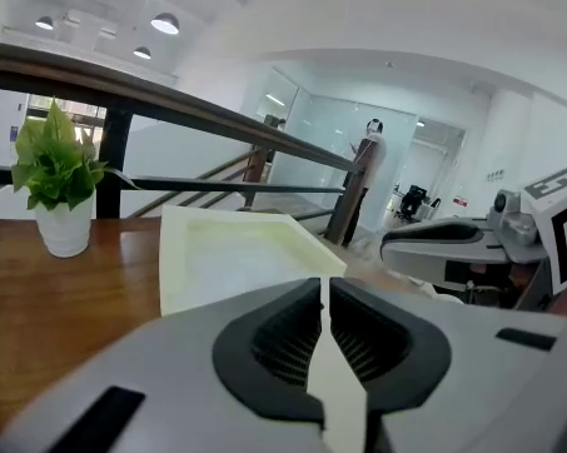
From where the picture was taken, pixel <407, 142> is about 2647 mm away.
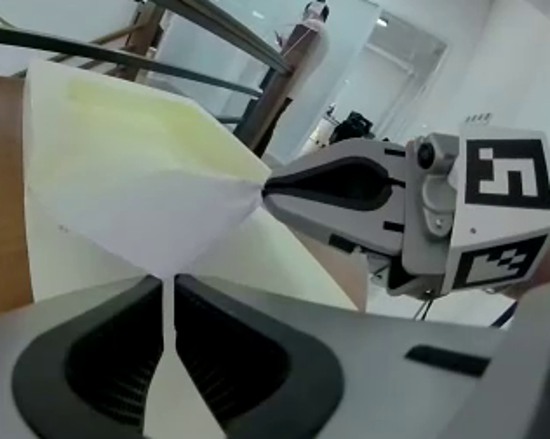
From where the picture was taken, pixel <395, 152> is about 214 mm away.
